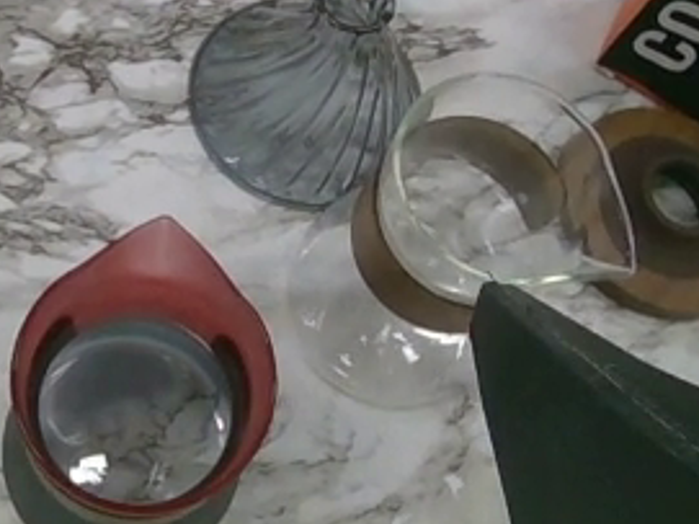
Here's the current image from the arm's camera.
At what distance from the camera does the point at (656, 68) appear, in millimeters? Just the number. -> 492
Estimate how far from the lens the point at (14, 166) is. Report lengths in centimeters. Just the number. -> 41.7
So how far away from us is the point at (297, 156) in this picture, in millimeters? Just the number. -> 450
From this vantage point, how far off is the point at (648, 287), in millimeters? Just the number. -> 459
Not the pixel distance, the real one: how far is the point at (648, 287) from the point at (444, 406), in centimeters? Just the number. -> 10.6
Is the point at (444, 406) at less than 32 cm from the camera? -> no
